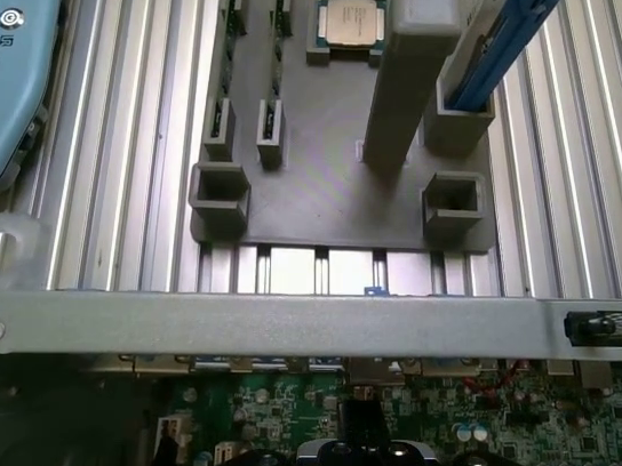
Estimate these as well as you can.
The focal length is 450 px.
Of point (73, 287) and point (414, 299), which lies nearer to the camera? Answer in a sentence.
The closer one is point (414, 299).
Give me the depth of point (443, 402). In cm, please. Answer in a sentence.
The depth is 25.7 cm.
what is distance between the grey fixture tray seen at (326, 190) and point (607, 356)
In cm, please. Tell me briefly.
Around 21.7 cm.
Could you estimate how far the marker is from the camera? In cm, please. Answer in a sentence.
There isn't a marker in this view.
